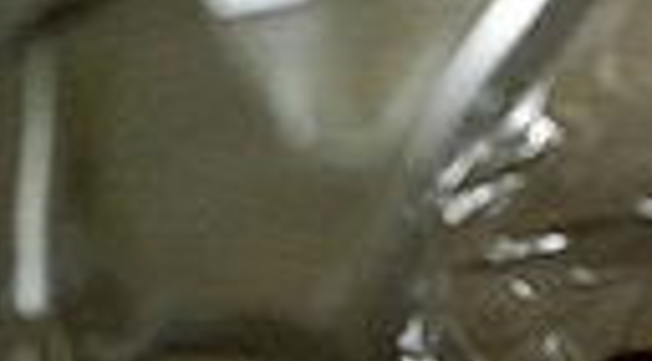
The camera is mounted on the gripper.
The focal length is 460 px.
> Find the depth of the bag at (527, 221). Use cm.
11.0
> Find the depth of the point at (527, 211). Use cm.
11.0
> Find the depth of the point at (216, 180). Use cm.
11.4
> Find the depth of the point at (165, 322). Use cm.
11.3
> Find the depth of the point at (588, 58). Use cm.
10.8
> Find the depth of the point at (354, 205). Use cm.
11.3
